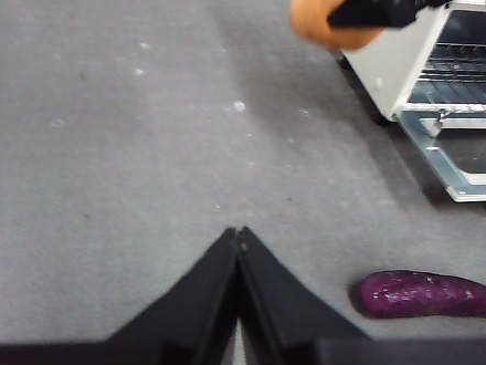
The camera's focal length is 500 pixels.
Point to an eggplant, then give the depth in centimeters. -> <428, 294>, 45.4 centimetres
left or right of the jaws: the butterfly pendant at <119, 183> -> I can't see the butterfly pendant here.
